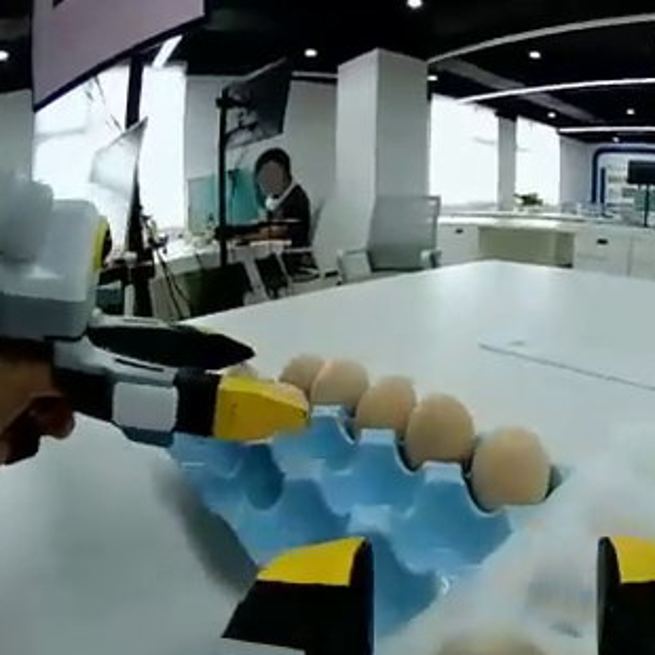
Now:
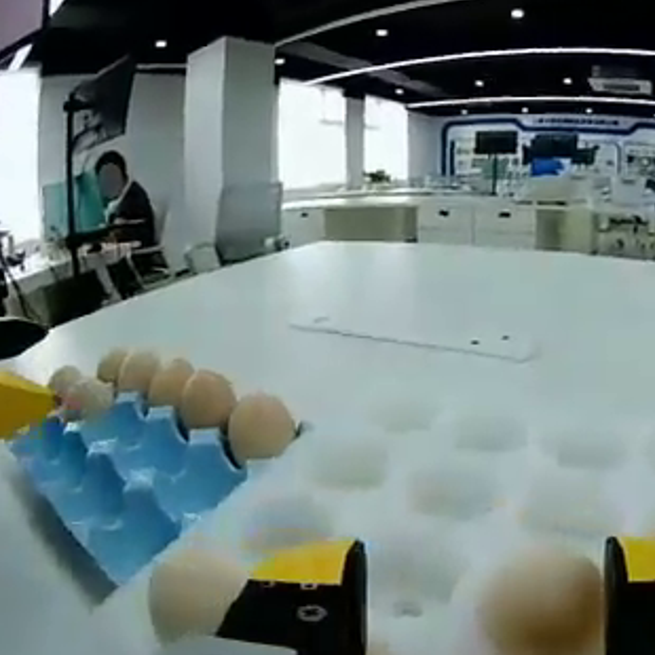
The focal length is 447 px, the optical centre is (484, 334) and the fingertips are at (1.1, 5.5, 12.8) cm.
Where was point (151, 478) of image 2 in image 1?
[384, 519]
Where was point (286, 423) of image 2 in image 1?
[544, 466]
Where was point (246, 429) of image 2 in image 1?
[498, 469]
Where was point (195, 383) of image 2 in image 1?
[423, 408]
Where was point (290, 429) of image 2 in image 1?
[546, 473]
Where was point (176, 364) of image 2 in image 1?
[392, 382]
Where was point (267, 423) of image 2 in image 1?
[525, 465]
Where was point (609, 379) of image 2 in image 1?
out of view
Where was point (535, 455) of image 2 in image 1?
out of view
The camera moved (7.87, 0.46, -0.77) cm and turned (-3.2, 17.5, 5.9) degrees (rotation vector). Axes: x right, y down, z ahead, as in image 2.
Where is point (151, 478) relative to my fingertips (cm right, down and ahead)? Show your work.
Same point in image 1: (384, 519)
Lens distortion: too large to triangulate
Depth ≈ 16.6 cm
Right of the camera ≈ -16.4 cm
Down from the camera ≈ 7.1 cm
Offset = (right, down, depth) - fingertips = (-16.4, 7.1, 16.6) - (1.1, 5.5, 12.8) = (-17.5, 1.6, 3.8) cm
Between the fingers? no
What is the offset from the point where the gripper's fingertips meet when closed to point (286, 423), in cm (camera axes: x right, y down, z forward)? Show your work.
Same point in image 1: (544, 466)
Lens distortion: too large to triangulate
Depth ≈ 22.4 cm
Right of the camera ≈ -10.8 cm
Down from the camera ≈ 4.9 cm
Offset = (right, down, depth) - fingertips = (-10.8, 4.9, 22.4) - (1.1, 5.5, 12.8) = (-11.9, -0.6, 9.6) cm
Between the fingers? no
